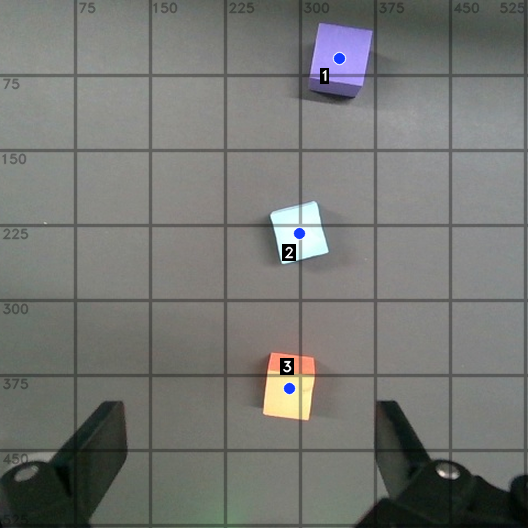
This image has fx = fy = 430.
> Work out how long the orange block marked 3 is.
I'd put the orange block marked 3 at 8.6 cm.
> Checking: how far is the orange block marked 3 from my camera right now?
I'd estimate 54.2 cm.
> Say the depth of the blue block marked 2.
51.8 cm or so.
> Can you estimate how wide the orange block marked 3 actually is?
It measures about 6.0 cm.
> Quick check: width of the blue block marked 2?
My estimate is 6.0 cm.
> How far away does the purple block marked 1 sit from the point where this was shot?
47.8 cm.
